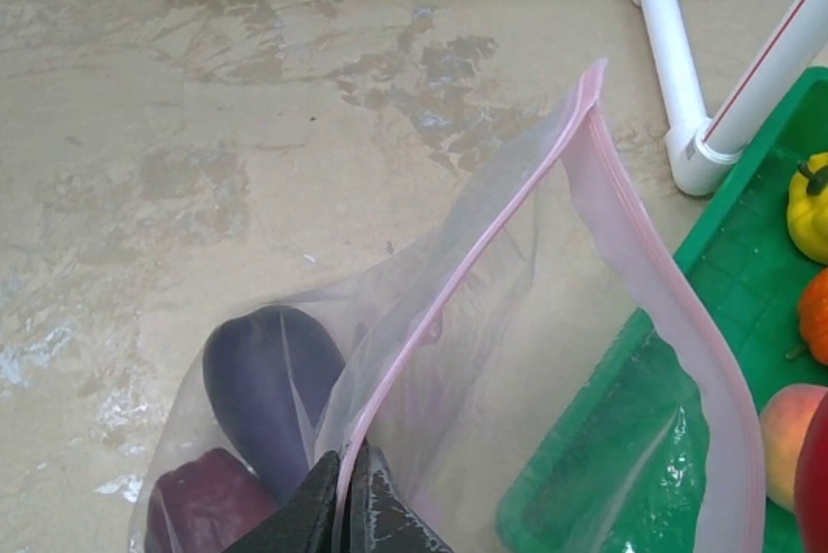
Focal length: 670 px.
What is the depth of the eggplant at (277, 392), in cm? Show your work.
Physical span ≈ 7.3 cm
Edge pixels: (227, 435), (334, 345)
Span in the image = √((334 − 227)² + (435 − 345)²) = 140 px
Depth = focal length × physical span ÷ span in the image = 670 × 7.3 ÷ 140 = 34.9 cm
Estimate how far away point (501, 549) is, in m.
0.38
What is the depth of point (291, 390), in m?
0.34
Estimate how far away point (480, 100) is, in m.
0.49
